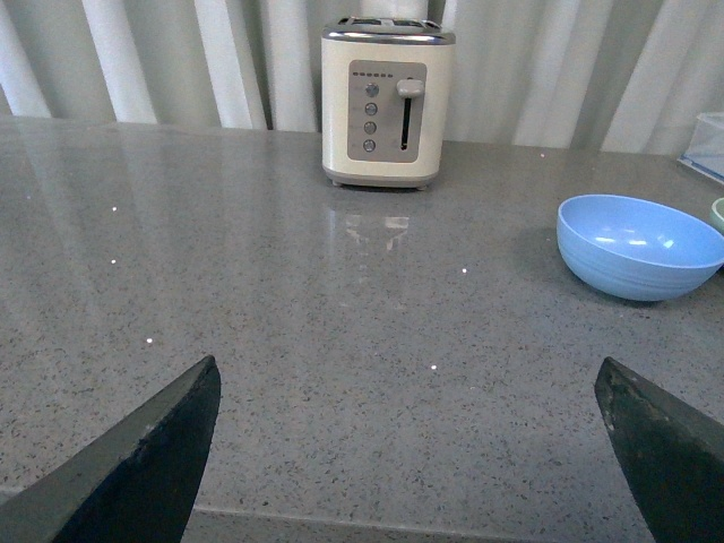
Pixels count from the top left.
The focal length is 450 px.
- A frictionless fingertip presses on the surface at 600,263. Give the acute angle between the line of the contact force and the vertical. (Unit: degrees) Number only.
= 73
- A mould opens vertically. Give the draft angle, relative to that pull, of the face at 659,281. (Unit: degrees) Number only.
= 14
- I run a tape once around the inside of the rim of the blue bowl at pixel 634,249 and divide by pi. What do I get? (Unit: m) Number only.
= 0.13
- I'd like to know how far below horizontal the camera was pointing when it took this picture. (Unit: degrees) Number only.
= 31
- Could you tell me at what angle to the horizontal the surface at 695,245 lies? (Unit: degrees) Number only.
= 67
